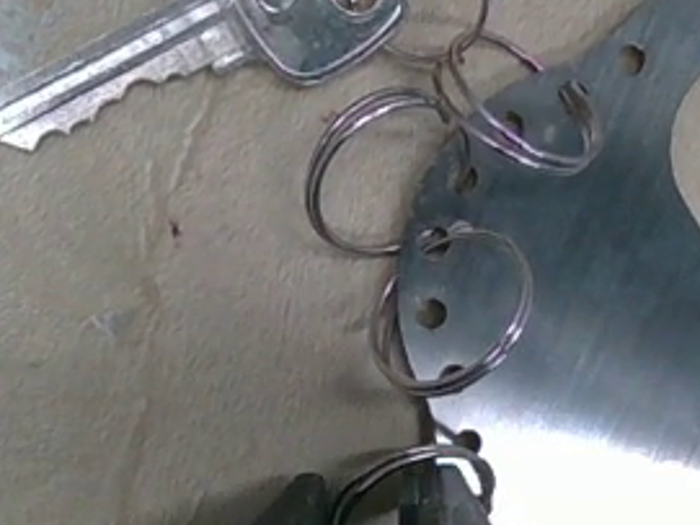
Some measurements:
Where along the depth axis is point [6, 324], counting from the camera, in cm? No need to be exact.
Approx. 14 cm

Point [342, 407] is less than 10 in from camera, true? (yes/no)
Yes

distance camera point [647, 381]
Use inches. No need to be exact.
Approx. 6 in

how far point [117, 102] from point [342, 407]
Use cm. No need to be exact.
Approx. 5 cm

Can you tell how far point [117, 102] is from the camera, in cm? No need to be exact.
Approx. 14 cm

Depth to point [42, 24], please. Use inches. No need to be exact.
Approx. 5 in

